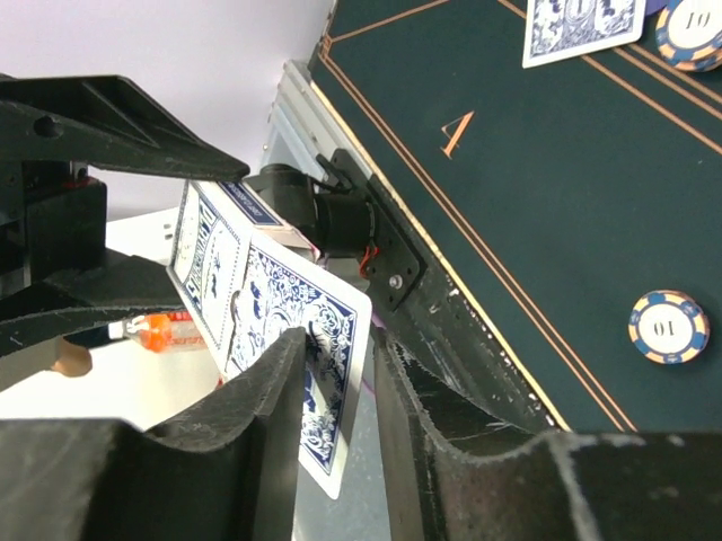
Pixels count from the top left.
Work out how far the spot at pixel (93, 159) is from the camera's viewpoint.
187 mm
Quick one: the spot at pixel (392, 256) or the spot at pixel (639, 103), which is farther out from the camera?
the spot at pixel (392, 256)
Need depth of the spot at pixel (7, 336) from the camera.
204 mm
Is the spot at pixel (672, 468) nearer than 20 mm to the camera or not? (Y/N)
N
